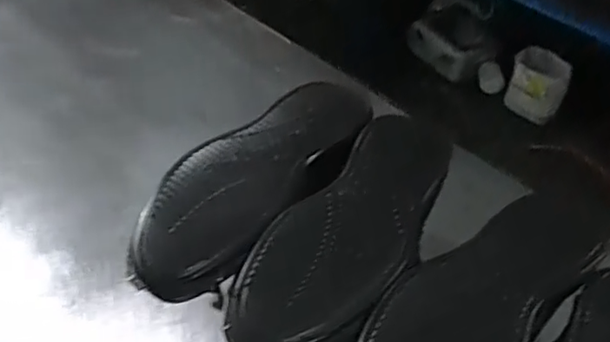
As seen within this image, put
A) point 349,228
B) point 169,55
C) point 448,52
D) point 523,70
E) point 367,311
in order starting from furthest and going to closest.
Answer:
point 448,52
point 523,70
point 169,55
point 349,228
point 367,311

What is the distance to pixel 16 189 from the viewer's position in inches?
30.19

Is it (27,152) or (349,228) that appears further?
(27,152)

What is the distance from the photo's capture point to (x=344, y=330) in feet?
1.511

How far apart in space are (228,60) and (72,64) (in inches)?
10.17

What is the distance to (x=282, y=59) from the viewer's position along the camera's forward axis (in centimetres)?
107.3

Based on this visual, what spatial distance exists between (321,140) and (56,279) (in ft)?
1.079

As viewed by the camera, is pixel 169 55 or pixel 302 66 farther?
pixel 169 55

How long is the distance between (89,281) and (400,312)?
361 mm

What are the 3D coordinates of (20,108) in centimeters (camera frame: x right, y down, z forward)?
(-39.8, -8.7, 89.2)

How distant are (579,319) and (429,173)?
0.175 m

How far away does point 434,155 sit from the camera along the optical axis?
1.928 ft

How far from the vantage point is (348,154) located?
59.0 centimetres

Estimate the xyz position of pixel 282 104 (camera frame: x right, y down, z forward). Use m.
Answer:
(-0.022, -0.066, 0.630)

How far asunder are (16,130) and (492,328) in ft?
2.232

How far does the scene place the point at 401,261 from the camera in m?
0.502

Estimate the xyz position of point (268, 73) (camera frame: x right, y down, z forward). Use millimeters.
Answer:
(-61, -165, 1074)

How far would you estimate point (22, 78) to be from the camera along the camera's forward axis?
0.962 m

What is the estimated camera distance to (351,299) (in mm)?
473

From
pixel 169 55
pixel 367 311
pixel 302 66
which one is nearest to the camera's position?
pixel 367 311

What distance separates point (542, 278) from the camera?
490 mm

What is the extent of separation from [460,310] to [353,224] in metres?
0.109

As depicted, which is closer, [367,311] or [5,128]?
[367,311]
